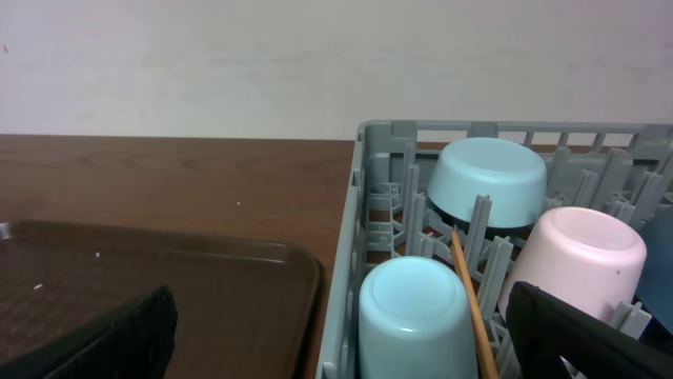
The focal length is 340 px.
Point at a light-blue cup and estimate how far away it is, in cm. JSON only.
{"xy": [416, 338], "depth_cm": 15.7}
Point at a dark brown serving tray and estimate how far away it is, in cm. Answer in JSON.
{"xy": [76, 267], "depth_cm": 34.7}
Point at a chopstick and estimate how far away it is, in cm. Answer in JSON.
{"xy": [485, 353], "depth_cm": 23.1}
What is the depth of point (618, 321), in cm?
19.7
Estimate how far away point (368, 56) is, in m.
0.533
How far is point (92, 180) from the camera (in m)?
0.514
